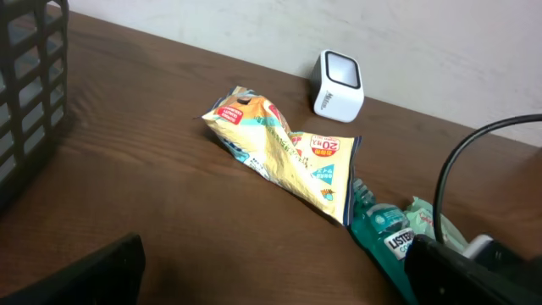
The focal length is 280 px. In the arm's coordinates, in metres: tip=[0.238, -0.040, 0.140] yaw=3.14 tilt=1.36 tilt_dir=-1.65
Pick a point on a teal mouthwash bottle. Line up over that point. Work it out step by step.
Teal mouthwash bottle: pixel (385, 241)
Going straight down, the gripper lands: below the picture
Offset right in the picture ~ 0.174 m
Offset up in the picture ~ 0.117 m
Picture right, in the arm's axes = (cos(yaw), sin(yaw)) = (cos(3.14), sin(3.14)) = (-1.000, 0.002)
Picture up, in the arm's axes = (-sin(yaw), cos(yaw)) = (-0.002, -1.000)
Move = offset right * picture right + offset up * picture up = 0.174 * (-1.000, 0.002) + 0.117 * (-0.002, -1.000) = (-0.174, -0.117) m
New position = tip + move = (0.238, -0.040) + (-0.174, -0.117) = (0.064, -0.157) m
Distance to move = sqrt((-0.174)**2 + (-0.117)**2) = 0.210 m
Lined up before moving (within 0.02 m)? 0.210 >= 0.02, so no
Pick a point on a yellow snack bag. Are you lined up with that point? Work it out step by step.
Yellow snack bag: pixel (288, 152)
Going straight down, the gripper lands: below the picture
Offset right in the picture ~ 0.055 m
Offset up in the picture ~ 0.194 m
Picture right, in the arm's axes = (cos(yaw), sin(yaw)) = (cos(3.14), sin(3.14)) = (-1.000, 0.002)
Picture up, in the arm's axes = (-sin(yaw), cos(yaw)) = (-0.002, -1.000)
Move = offset right * picture right + offset up * picture up = 0.055 * (-1.000, 0.002) + 0.194 * (-0.002, -1.000) = (-0.055, -0.194) m
New position = tip + move = (0.238, -0.040) + (-0.055, -0.194) = (0.183, -0.234) m
Distance to move = sqrt((-0.055)**2 + (-0.194)**2) = 0.202 m
Lined up (within 0.02 m)? 0.202 >= 0.02, so no
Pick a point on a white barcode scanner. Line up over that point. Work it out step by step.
White barcode scanner: pixel (336, 86)
Going straight down, the gripper lands: below the picture
Offset right in the picture ~ 0.148 m
Offset up in the picture ~ 0.397 m
Picture right, in the arm's axes = (cos(yaw), sin(yaw)) = (cos(3.14), sin(3.14)) = (-1.000, 0.002)
Picture up, in the arm's axes = (-sin(yaw), cos(yaw)) = (-0.002, -1.000)
Move = offset right * picture right + offset up * picture up = 0.148 * (-1.000, 0.002) + 0.397 * (-0.002, -1.000) = (-0.149, -0.397) m
New position = tip + move = (0.238, -0.040) + (-0.149, -0.397) = (0.089, -0.437) m
Distance to move = sqrt((-0.149)**2 + (-0.397)**2) = 0.424 m
Lined up before moving (within 0.02 m)? 0.424 >= 0.02, so no
